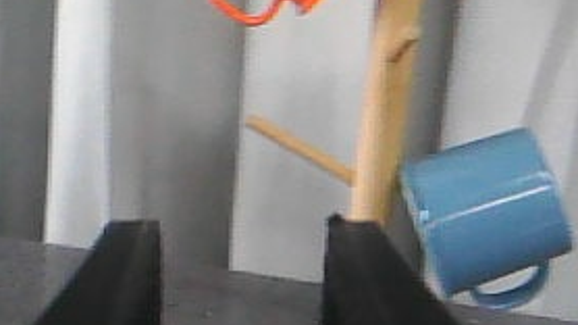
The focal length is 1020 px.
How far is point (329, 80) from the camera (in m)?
0.641
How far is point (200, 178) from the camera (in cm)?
73.0
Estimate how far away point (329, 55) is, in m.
0.637
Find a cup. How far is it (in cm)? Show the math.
Location: (483, 196)
Edge pixels: (427, 248), (560, 199)
Size in the image = √((560 - 427)² + (248 - 199)²) = 142 px
Actual size ≈ 6.8 cm
Distance from the camera = focal length · actual size / size in the image = 1020 · 6.8 / 142 = 48.8 cm
